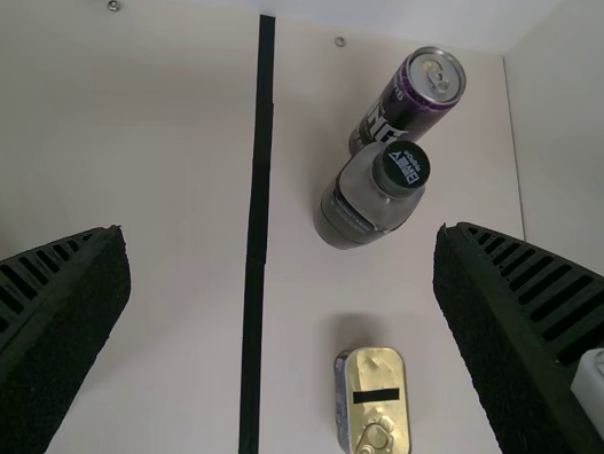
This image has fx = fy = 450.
depth at the bottle at (370,201) - 0.346 meters
range to the SPAM tin at (377,407) - 0.396 meters
the point at (107,322) camera distance - 0.101 meters
deeper of the point at (191,375) and the point at (210,57) - the point at (210,57)
3D dist the SPAM tin at (377,407) to the bottle at (370,201) - 0.184 meters
dist the point at (191,375) to the point at (205,208) - 0.157 meters
distance camera to the point at (199,110) - 0.474 meters
est. distance the point at (86,346) to the point at (122,378) - 0.348 meters
